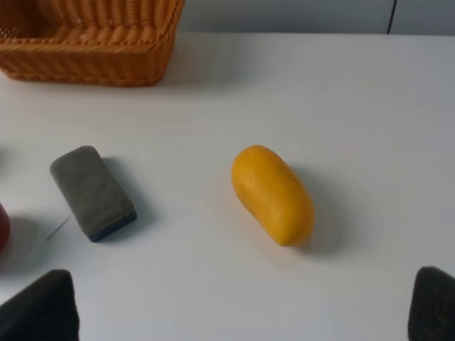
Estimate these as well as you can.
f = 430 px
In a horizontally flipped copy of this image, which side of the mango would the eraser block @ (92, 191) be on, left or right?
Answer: Right
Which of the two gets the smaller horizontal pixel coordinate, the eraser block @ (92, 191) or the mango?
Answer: The eraser block
